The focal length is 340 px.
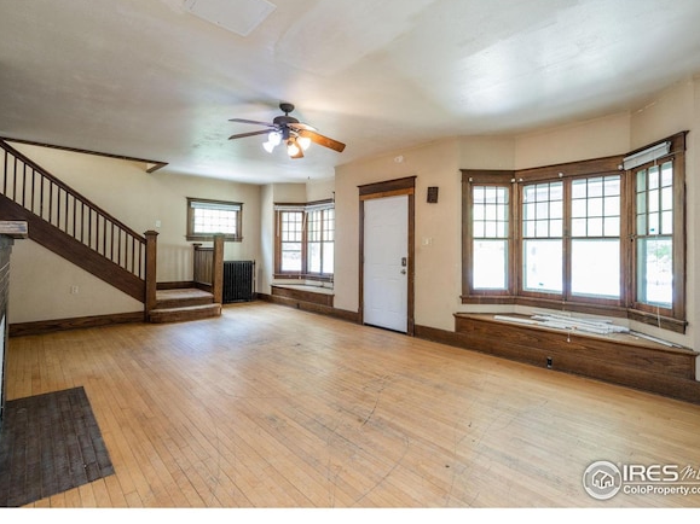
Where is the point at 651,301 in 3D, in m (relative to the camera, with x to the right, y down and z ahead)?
(3.20, 0.42, 3.66)

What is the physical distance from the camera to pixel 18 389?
3.11m

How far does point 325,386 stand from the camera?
3302 mm

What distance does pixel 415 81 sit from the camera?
10.7 feet

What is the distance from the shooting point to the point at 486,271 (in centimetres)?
488

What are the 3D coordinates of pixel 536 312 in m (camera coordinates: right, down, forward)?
(2.50, 0.67, 4.60)

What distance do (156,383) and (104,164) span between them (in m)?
5.48

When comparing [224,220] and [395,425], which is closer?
[395,425]

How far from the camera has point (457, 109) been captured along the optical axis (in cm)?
389

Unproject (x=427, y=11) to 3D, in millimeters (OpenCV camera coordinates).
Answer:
(516, -1681, 2297)

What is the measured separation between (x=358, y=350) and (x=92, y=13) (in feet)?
13.5

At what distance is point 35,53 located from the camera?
286cm

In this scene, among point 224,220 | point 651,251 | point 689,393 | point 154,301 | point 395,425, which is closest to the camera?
point 395,425

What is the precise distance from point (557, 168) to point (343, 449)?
168 inches

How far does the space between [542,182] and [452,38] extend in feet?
9.07

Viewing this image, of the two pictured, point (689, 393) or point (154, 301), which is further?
point (154, 301)

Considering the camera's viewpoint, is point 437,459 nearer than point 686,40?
Yes

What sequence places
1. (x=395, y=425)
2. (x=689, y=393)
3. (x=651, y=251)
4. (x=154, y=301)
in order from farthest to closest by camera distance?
(x=154, y=301)
(x=651, y=251)
(x=689, y=393)
(x=395, y=425)

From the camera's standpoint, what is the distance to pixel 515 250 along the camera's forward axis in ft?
15.8

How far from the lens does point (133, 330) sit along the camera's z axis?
17.6 ft

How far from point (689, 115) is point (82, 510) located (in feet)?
17.7

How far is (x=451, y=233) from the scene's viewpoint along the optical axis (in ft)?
15.9

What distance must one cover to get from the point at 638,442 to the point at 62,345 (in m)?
6.25
